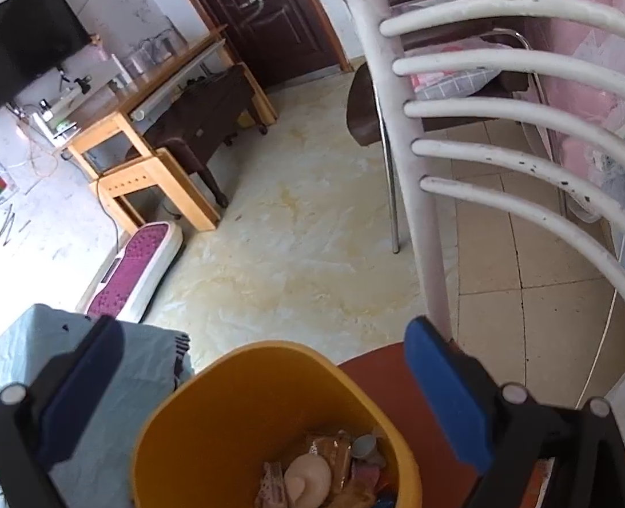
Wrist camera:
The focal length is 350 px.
Input: Please tell me the depth of the brown stool at pixel <378, 369> as seen from the camera. Use m. A rough figure will do. Reply in plain English.
Output: The estimated depth of the brown stool at pixel <378, 369> from the camera is 0.46 metres.
Input: Can you estimate how far the point at <506, 144> is from the brown stool at pixel <378, 369>? Use m. A rough figure will do. Reply in plain English.
Output: distance from the brown stool at pixel <378, 369> to the point at <506, 144> is roughly 1.17 metres
Input: Is the point at <95, 202> out past 3.5 metres from the camera?
Output: No.
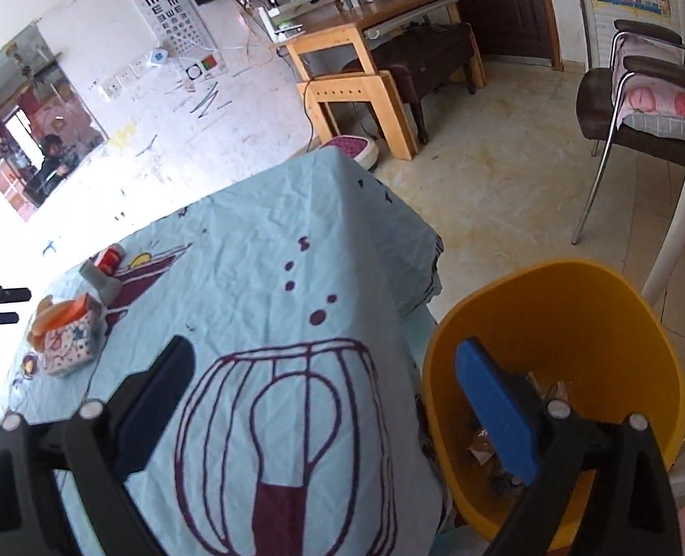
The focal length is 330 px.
Input: Please tell me the depth of the yellow bin at pixel <549, 311> as seen from the camera. Use m. A rough figure will do. Reply in plain English.
Output: The estimated depth of the yellow bin at pixel <549, 311> from the camera is 0.30 metres.
Input: Can you estimate how far the yellow bin at pixel <549, 311> is from the point at <394, 212>? Use m. A rough figure will do. Reply in plain English.
Output: distance from the point at <394, 212> to the yellow bin at pixel <549, 311> is roughly 0.20 metres
Input: Is the point at <394, 212> out past 0.15 metres from the camera?
Output: Yes.
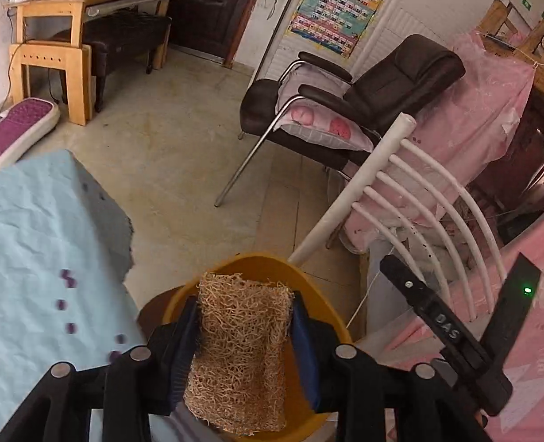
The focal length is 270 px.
Input: Please tell me the depth of the loofah scrubber at pixel <240, 353> as seen from the camera. Use m. A rough figure will do. Reply in plain English.
Output: The estimated depth of the loofah scrubber at pixel <240, 353> from the camera is 0.09 metres.
Input: Can you estimate how far the point at <412, 275> is from the loofah scrubber at pixel <240, 353>? Use m. A rough figure will do. Reply in plain English.
Output: distance from the loofah scrubber at pixel <240, 353> to the point at <412, 275> is roughly 0.17 metres
Input: Is the pale tiled floor at pixel <172, 164> out past 2 metres from the camera?
Output: No.
